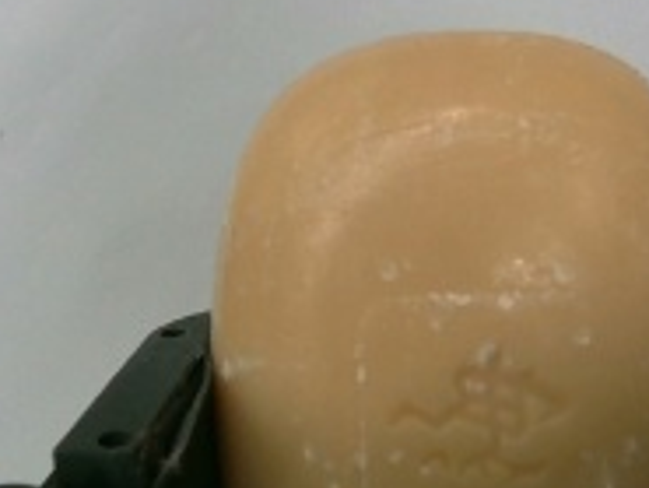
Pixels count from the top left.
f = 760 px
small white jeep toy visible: NO
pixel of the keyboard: Can't see any keyboard
